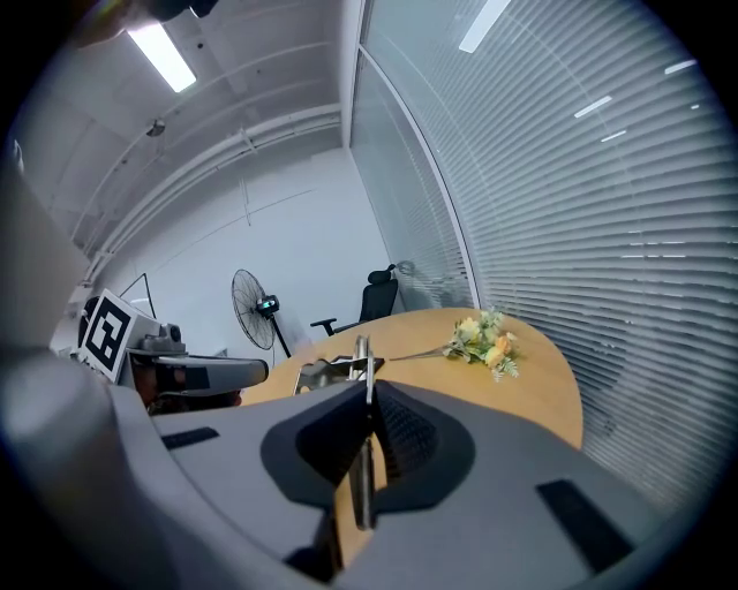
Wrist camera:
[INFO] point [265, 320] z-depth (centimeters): 163.8
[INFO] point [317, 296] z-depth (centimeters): 183.6
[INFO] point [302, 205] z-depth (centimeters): 175.6
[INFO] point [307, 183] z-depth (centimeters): 174.2
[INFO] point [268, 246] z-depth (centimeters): 176.3
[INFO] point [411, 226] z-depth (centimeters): 104.6
